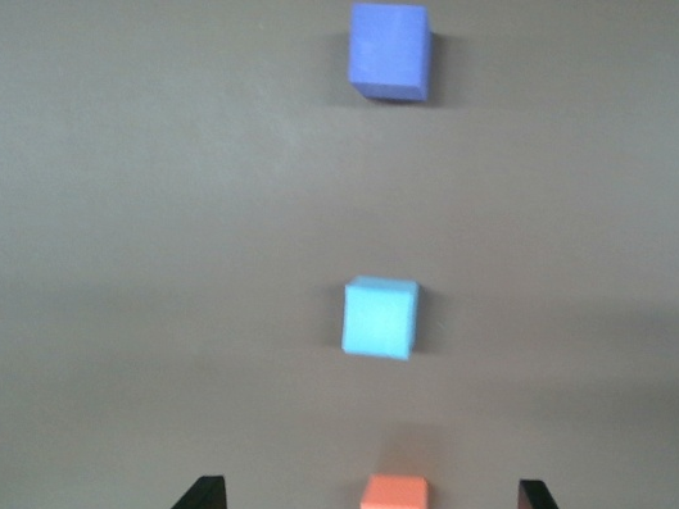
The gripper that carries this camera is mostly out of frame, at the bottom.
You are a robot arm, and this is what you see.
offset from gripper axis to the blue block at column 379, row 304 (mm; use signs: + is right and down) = -14, -32
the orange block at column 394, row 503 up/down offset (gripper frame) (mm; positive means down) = 173
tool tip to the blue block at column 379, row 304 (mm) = 286
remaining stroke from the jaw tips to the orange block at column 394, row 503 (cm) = 31.7
